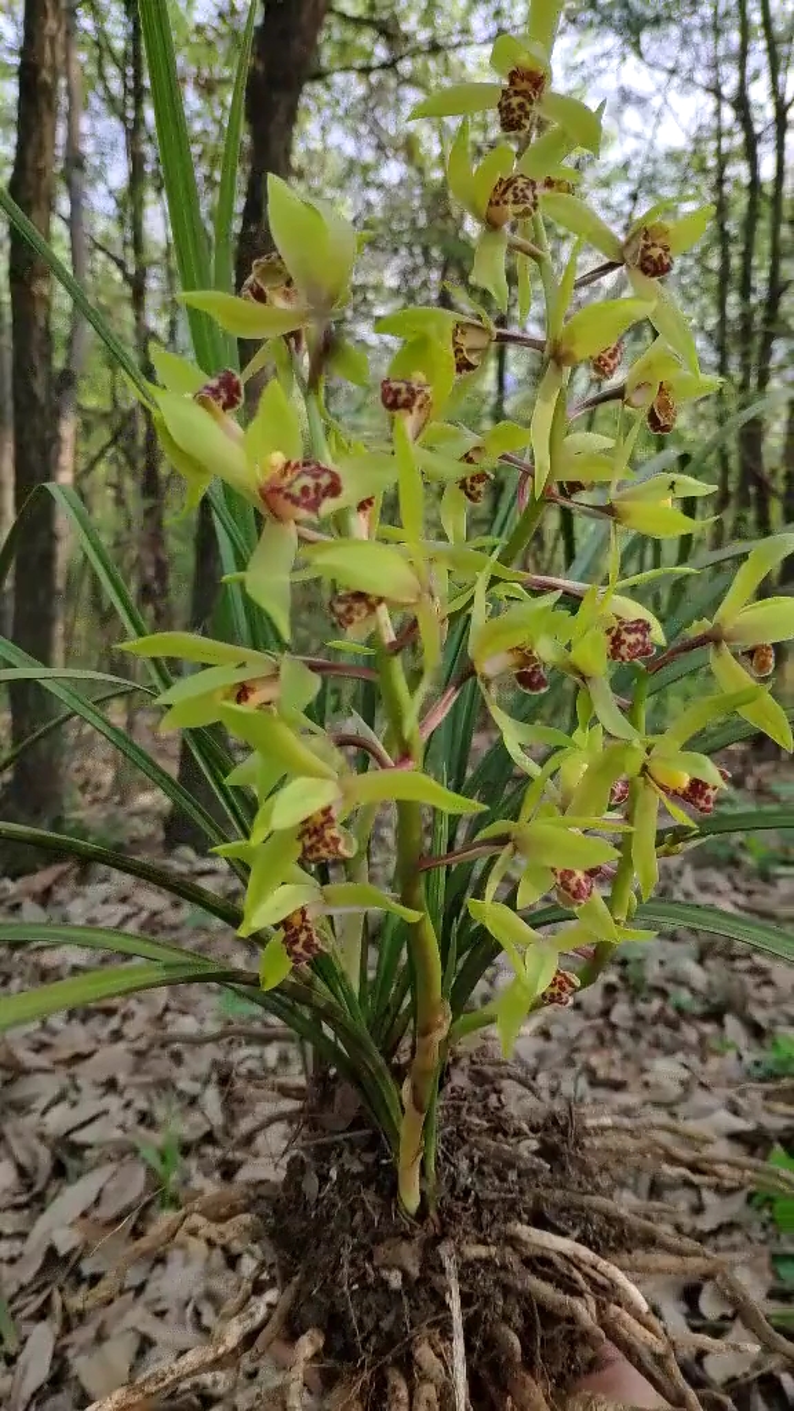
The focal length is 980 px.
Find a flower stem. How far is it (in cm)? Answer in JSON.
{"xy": [416, 945], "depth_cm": 27.7}
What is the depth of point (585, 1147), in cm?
39.5
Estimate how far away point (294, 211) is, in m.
0.236
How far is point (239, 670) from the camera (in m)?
0.243
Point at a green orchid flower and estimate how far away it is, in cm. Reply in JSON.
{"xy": [502, 197], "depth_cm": 27.7}
